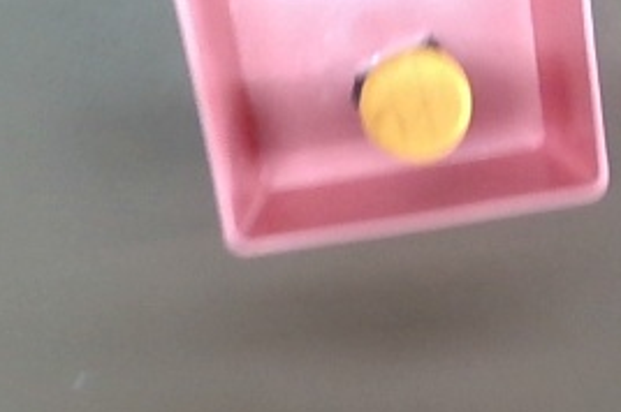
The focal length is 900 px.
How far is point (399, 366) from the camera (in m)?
0.423
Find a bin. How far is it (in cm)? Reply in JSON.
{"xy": [408, 209], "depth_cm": 34.8}
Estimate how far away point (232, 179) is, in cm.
34.5
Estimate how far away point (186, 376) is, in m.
0.423
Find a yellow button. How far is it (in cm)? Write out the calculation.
Pixel: (418, 107)
Endpoints: (365, 129), (469, 82)
Apparent span = √((469 − 365)² + (129 − 82)²) = 114 px
Actual span ≈ 3.9 cm
Depth = focal length × actual span / apparent span = 900 × 3.9 / 114 = 30.8 cm
